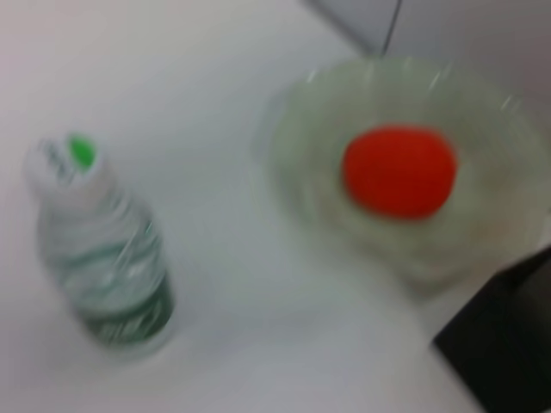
* **closest between pixel (136, 308) and pixel (269, 32):** pixel (136, 308)
* **range pixel (136, 308) to pixel (492, 123) (inches):** 12.8
* **3D dist pixel (185, 320) to pixel (515, 148) (inches):** 11.5
* **range delta pixel (489, 203) minus pixel (185, 320) (inches):** 2.5
* **pixel (492, 123) z-depth (inches):** 17.3
* **pixel (515, 148) camera depth (inches):** 16.8
* **depth at pixel (400, 154) (inches):** 15.2
